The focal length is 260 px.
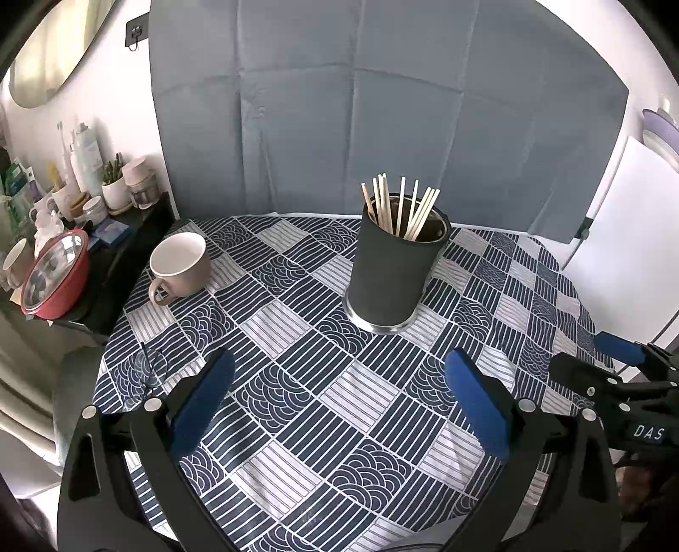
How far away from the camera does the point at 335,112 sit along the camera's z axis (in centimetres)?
38.8

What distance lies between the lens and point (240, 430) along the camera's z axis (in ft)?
0.82

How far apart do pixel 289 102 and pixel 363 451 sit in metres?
0.52

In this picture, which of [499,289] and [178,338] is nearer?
[178,338]

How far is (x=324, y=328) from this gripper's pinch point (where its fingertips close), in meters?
0.24

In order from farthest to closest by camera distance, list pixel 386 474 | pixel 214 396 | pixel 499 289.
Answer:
1. pixel 499 289
2. pixel 386 474
3. pixel 214 396

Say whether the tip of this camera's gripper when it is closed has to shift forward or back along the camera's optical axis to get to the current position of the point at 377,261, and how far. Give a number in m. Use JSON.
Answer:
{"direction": "forward", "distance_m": 0.161}

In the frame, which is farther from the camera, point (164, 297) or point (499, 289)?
point (499, 289)

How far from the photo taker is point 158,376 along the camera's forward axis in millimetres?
277

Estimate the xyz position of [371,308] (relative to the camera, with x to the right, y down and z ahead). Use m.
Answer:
(0.044, 0.042, 0.342)

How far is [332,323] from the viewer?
37.2 centimetres

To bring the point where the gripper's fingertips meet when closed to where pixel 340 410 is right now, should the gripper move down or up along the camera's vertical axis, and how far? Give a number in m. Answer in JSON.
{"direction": "down", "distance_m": 0.126}

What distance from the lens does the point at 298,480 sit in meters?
0.22

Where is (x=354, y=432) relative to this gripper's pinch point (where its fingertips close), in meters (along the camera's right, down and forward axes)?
(0.019, 0.147, 0.136)

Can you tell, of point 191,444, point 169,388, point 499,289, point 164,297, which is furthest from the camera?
point 499,289

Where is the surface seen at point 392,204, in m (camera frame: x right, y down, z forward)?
(0.069, -0.092, 0.323)

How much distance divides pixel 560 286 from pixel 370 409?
573 millimetres

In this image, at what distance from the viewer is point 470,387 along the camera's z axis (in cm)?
8.5

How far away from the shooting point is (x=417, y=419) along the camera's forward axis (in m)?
0.28

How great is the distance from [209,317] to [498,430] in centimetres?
37.7

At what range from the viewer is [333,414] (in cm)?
28.1

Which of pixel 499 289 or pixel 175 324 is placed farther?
pixel 499 289

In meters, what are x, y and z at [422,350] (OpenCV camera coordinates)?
(0.121, 0.106, 0.351)

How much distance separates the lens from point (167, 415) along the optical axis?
2.41 inches

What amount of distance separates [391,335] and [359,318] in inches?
2.10

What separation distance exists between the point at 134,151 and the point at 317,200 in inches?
17.02

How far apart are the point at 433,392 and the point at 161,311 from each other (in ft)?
1.38
